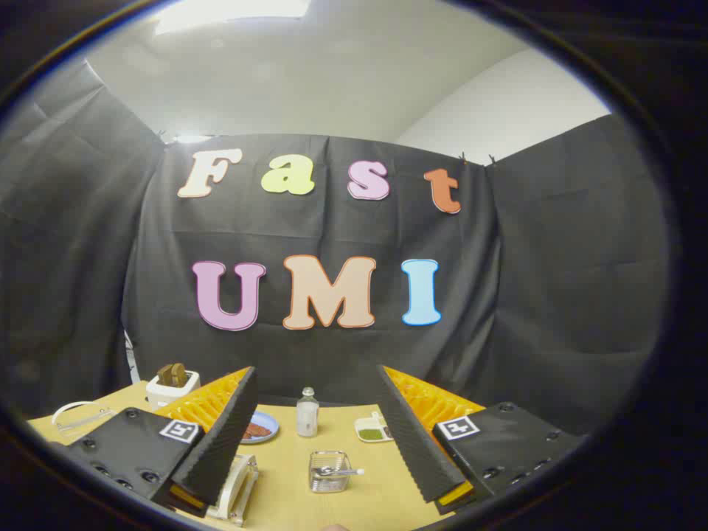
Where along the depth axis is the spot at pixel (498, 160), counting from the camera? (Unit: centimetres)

120.5 centimetres

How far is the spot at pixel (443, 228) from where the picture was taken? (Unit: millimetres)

1143 millimetres

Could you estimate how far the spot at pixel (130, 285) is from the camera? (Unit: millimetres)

761 millimetres

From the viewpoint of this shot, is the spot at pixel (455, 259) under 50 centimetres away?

no

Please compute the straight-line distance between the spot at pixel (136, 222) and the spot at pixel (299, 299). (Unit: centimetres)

97.9 centimetres

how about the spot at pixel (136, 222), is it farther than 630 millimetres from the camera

yes

